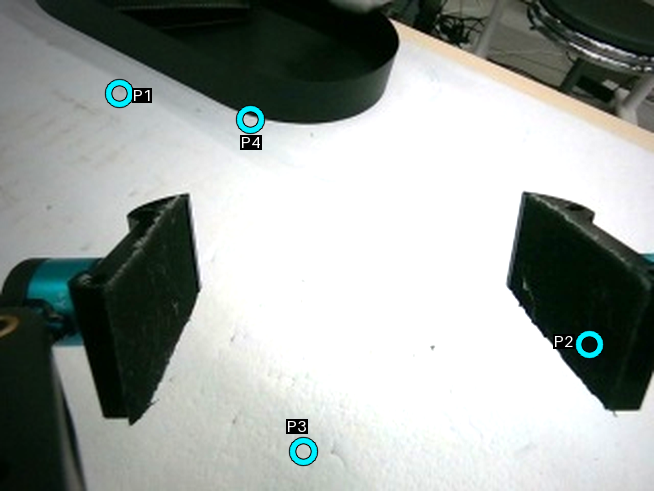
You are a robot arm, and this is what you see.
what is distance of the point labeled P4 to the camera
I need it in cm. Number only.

27.5

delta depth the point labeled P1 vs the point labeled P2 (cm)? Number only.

18.4

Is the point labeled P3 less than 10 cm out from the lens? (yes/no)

no

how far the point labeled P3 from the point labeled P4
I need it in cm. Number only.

19.5

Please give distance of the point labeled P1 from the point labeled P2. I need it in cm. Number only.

28.0

